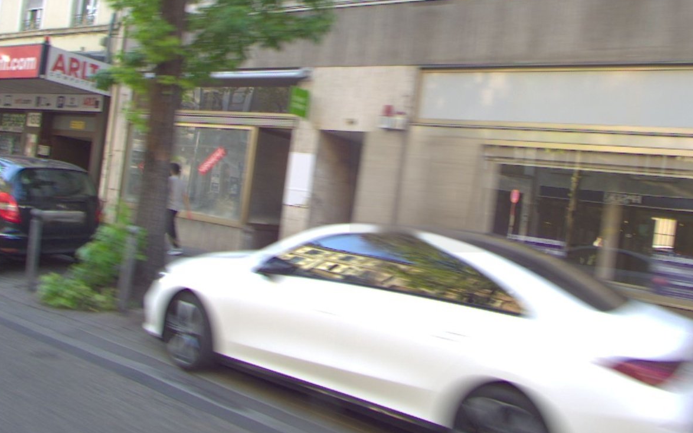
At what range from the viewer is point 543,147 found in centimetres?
876

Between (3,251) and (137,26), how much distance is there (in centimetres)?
355

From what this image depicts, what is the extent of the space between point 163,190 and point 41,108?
445 inches

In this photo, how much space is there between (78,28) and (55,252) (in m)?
10.0

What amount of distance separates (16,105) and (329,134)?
10.9m

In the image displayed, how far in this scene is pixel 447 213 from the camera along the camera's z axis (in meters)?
11.8

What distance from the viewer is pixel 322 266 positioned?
4.72 metres

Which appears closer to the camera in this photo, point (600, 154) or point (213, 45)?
point (213, 45)

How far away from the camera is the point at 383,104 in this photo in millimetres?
10339

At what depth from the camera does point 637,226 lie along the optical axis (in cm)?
1611

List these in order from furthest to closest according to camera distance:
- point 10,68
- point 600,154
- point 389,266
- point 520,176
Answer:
point 520,176
point 10,68
point 600,154
point 389,266

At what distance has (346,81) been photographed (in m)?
10.8

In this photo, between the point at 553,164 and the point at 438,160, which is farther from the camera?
the point at 438,160

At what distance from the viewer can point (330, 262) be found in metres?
4.77

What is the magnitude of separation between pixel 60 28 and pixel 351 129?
1028 cm

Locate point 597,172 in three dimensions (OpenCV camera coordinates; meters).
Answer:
(3.69, -0.62, 8.43)

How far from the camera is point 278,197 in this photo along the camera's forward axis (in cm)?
1294

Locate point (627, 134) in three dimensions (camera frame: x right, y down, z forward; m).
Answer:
(3.98, -1.12, 8.10)

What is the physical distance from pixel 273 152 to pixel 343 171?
1.72 meters

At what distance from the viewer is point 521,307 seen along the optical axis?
365 cm

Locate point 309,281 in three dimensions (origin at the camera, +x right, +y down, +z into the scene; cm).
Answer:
(-28, 47, 440)

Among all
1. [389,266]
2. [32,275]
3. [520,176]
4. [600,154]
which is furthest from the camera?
[520,176]
